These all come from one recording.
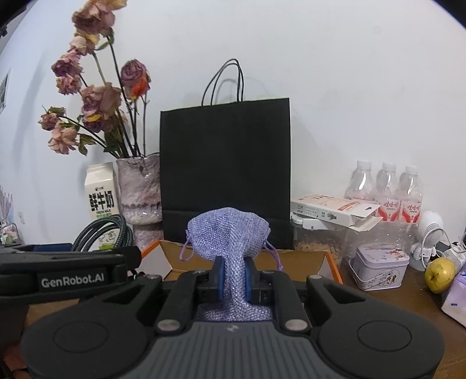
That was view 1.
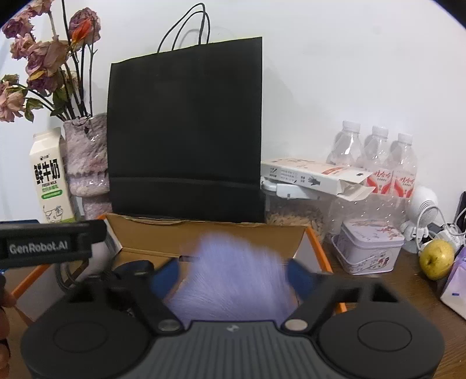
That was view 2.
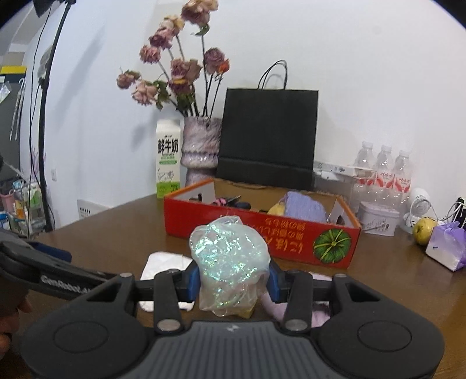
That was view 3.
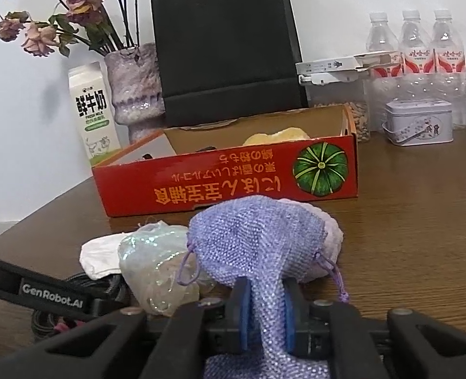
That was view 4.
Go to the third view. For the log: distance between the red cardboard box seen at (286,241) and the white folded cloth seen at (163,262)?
180mm
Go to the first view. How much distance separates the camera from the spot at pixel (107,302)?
64mm
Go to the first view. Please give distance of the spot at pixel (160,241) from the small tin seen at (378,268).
419mm
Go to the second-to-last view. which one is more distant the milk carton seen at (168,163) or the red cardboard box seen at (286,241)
the milk carton
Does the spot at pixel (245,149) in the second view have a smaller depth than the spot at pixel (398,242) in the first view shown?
yes
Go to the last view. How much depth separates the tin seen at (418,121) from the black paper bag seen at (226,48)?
86mm
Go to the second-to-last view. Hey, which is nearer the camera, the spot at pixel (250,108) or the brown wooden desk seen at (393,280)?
the brown wooden desk seen at (393,280)
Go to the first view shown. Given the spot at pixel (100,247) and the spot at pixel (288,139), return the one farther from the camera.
the spot at pixel (100,247)
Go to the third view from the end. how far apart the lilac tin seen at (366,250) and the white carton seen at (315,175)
139mm
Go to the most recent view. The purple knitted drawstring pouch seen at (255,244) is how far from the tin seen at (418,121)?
467mm
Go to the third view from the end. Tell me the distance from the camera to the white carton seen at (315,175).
255mm
